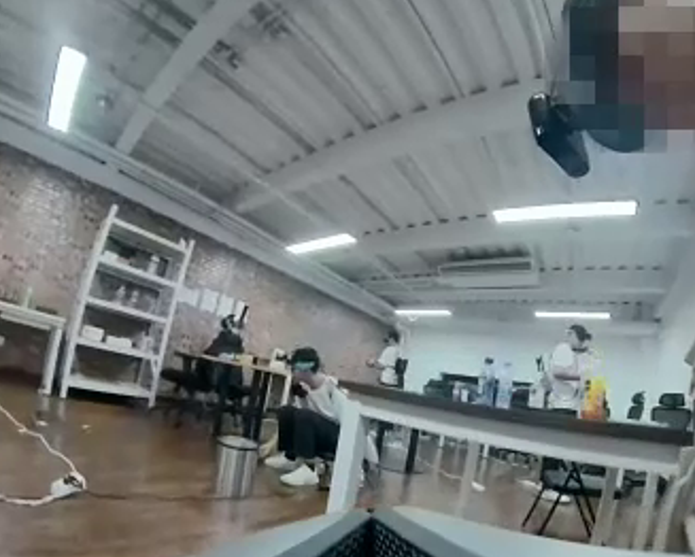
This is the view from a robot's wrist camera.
How much more depth does the spot at 207,156 have than the spot at 132,90?
a. 0.28 meters
b. 0.97 meters
c. 0.64 meters
d. 0.42 meters
b
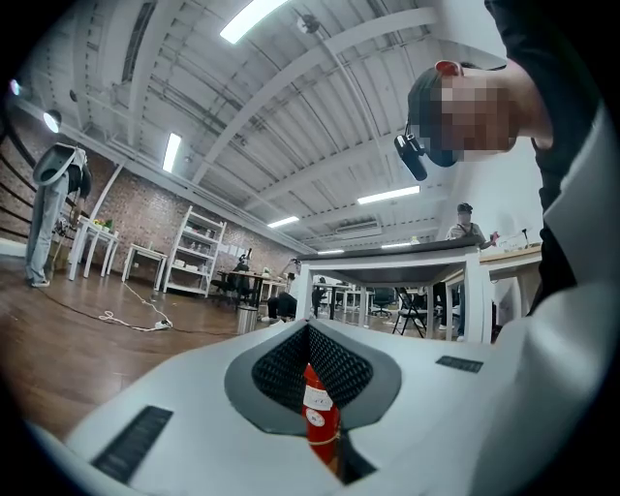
How much more depth does the spot at 217,191 have than the spot at 379,152?
a. 1.86 meters
b. 3.84 meters
a
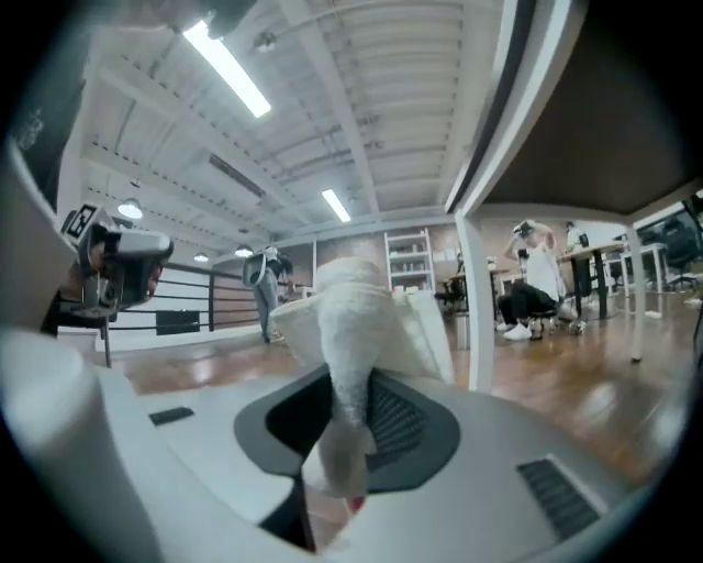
How much more depth does the spot at 385,172 have than the spot at 286,148?
a. 0.73 meters
b. 0.42 meters
a
